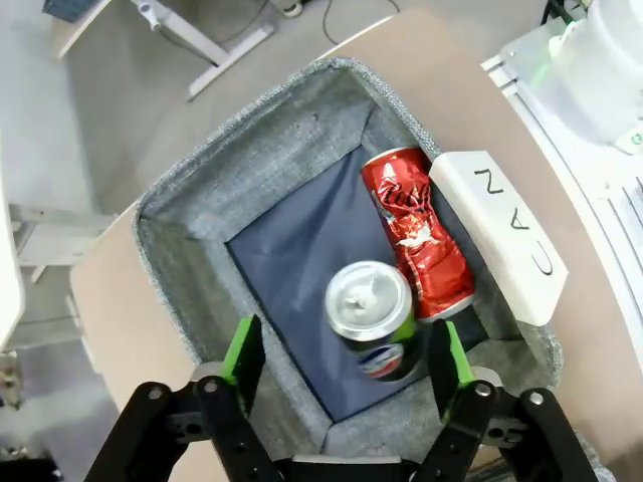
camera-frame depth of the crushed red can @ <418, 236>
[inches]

9.6 in

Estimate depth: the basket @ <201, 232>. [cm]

33.1 cm

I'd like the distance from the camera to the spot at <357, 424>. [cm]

30.3 cm

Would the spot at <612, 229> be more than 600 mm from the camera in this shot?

no

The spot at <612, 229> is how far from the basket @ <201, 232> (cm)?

40.7 cm

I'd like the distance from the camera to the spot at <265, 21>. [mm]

1183 mm

